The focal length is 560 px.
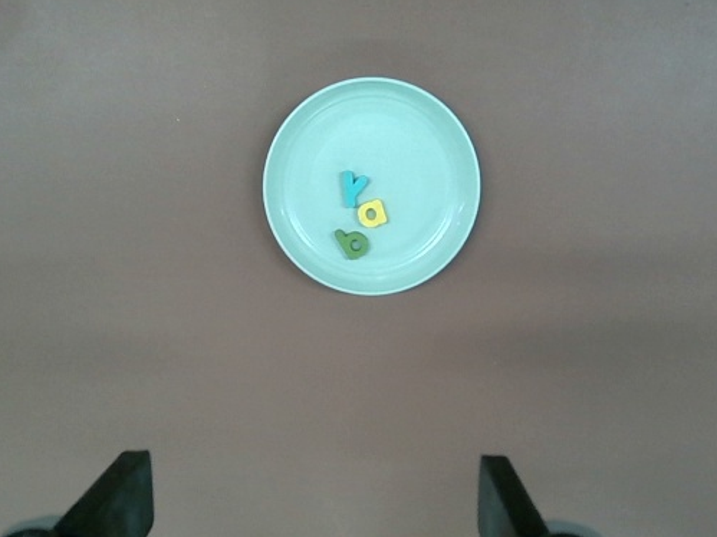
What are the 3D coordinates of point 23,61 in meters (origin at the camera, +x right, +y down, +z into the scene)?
(-0.309, -0.192, 0.507)

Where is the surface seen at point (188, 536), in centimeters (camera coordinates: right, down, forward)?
(-19.3, 30.5, 63.0)

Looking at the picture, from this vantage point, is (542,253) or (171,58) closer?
(171,58)

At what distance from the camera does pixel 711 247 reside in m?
0.541

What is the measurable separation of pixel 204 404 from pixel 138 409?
72 millimetres

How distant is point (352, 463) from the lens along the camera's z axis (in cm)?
60.4

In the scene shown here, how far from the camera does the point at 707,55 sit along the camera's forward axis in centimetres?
50.1

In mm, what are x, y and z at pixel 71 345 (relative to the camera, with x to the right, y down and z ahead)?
(-299, 80, 574)

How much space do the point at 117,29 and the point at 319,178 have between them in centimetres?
22.7

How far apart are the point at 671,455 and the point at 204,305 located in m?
0.520

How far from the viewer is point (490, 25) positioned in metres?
0.496

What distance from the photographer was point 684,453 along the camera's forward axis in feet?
1.949

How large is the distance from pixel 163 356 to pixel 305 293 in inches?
6.49

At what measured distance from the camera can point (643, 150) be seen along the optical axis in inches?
20.50

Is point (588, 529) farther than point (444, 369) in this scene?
Yes

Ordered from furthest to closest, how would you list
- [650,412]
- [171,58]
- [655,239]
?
[650,412]
[655,239]
[171,58]

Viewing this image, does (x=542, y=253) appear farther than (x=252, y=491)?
No

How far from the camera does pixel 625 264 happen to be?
0.546 meters

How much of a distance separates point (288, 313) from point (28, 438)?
1.062 ft

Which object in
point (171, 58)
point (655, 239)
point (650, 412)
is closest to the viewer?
point (171, 58)

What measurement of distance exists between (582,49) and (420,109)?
158 mm

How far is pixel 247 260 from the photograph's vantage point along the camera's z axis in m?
0.550

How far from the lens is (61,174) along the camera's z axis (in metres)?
0.531
